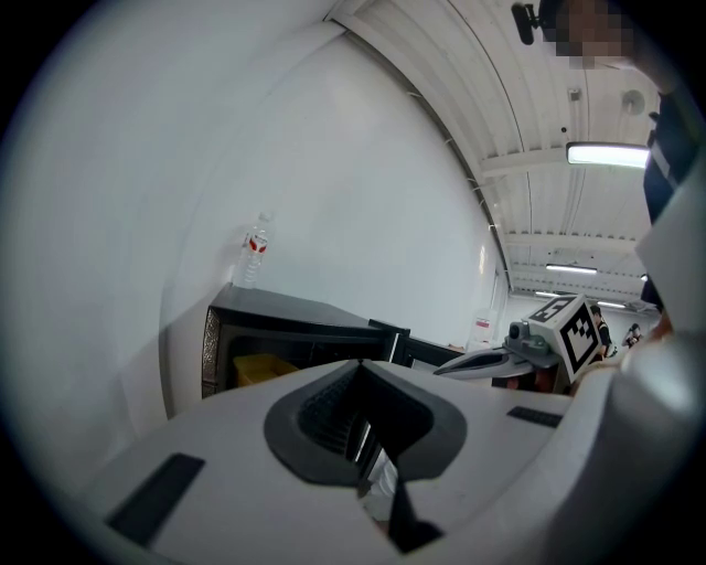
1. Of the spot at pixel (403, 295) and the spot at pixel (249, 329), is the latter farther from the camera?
no
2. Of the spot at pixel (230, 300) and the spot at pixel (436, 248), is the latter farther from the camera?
yes
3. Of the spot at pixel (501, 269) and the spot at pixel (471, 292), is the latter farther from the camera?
no
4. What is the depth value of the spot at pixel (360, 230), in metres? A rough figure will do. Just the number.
0.74
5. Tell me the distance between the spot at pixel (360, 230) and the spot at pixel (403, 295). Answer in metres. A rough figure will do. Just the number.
0.47
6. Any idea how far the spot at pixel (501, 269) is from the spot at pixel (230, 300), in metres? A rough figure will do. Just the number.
4.93
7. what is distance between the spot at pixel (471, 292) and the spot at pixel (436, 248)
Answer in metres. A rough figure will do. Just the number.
1.15
